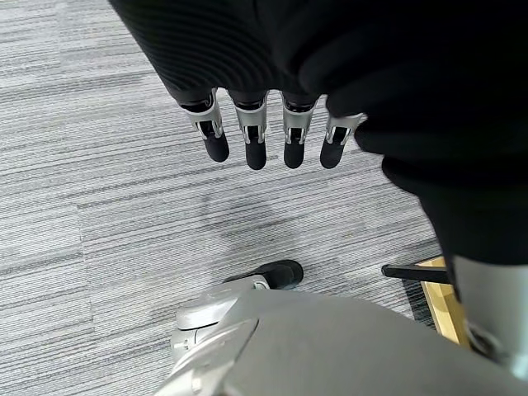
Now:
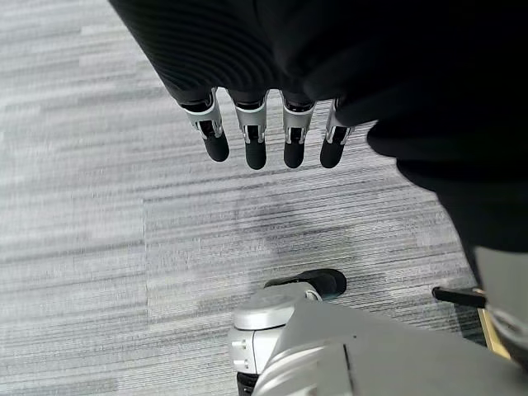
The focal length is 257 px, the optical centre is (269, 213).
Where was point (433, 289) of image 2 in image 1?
[382, 267]
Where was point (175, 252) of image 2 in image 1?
[119, 261]
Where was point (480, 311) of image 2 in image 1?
[423, 283]
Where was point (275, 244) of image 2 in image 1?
[230, 241]
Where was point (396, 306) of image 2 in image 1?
[350, 287]
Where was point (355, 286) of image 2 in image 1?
[312, 273]
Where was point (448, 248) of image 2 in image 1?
[393, 228]
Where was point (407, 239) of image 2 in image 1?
[356, 223]
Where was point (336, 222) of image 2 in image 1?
[290, 213]
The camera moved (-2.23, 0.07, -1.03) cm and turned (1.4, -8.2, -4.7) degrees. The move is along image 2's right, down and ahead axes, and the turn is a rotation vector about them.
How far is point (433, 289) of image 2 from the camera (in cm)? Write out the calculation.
Same point in image 1: (382, 267)
Lens distortion: small
With the camera's turn undone = (382, 267) rotated by (-1.4, 8.2, 4.7) degrees = (424, 290)
Shift in x = 424 - 433 = -9 px, too small to triangulate
Depth ≈ 54.1 cm
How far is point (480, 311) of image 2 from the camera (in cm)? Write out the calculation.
Same point in image 1: (423, 283)
Lens distortion: small
With the camera's turn undone = (423, 283) rotated by (-1.4, 8.2, 4.7) degrees = (472, 313)
Shift in x = 472 - 480 = -8 px, too small to triangulate
Depth ≈ 45.3 cm
